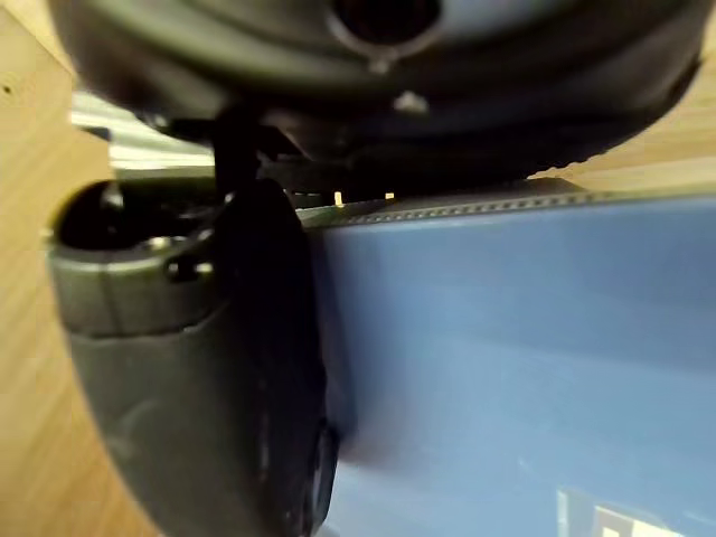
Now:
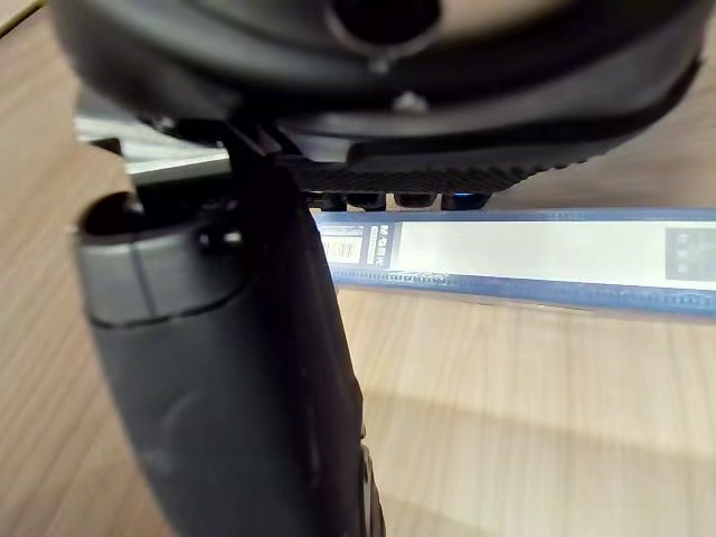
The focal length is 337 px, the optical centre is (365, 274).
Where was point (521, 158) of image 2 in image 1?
on the gripper
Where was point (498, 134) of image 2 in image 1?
on the gripper
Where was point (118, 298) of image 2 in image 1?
moved
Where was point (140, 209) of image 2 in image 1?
on the gripper
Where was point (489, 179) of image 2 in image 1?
on the gripper
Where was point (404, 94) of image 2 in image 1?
on the gripper
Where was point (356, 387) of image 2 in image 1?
on the gripper
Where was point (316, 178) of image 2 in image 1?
on the gripper
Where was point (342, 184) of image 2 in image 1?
on the gripper
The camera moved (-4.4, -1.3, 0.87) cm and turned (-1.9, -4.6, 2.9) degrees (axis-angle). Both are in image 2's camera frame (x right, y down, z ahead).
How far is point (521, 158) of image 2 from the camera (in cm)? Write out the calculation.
Same point in image 1: it moves with the camera, so can't triangulate
Depth ≈ 6.2 cm
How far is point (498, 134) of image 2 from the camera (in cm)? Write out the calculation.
Same point in image 1: it moves with the camera, so can't triangulate
Depth ≈ 5.5 cm
